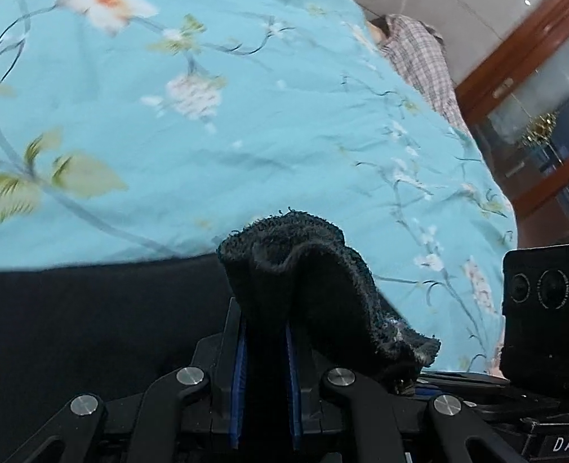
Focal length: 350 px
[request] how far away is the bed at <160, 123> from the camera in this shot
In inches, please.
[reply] 9.0
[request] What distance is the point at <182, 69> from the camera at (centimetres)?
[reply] 27.1
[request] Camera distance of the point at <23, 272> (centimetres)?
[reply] 12.4
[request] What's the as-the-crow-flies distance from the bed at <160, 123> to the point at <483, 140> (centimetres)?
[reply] 253.6
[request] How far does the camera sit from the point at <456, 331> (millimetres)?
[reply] 287
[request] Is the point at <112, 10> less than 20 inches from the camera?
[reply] Yes
